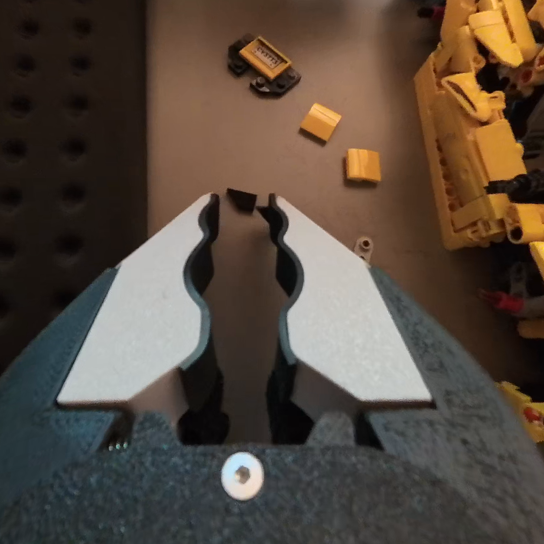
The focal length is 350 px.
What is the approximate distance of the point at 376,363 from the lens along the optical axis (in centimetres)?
7.4

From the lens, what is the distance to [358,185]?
0.174m

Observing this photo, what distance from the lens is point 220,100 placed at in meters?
0.173

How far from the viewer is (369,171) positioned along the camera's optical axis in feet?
0.559

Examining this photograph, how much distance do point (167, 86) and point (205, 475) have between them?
0.179 meters

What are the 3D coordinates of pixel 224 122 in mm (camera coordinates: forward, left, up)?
(170, 25, 78)

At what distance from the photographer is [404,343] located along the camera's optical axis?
0.078 metres

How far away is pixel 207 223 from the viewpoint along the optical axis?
11.6 cm

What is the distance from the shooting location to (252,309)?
0.505 feet

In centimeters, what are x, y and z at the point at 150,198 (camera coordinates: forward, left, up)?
(15.7, 5.7, 3.5)

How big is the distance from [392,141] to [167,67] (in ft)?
0.413

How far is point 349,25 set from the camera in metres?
0.194

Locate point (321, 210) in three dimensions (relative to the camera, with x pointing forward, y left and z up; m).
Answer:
(0.168, -0.024, 0.031)

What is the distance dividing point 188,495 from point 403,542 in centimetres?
2.8

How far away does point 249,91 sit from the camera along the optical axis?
0.578 ft
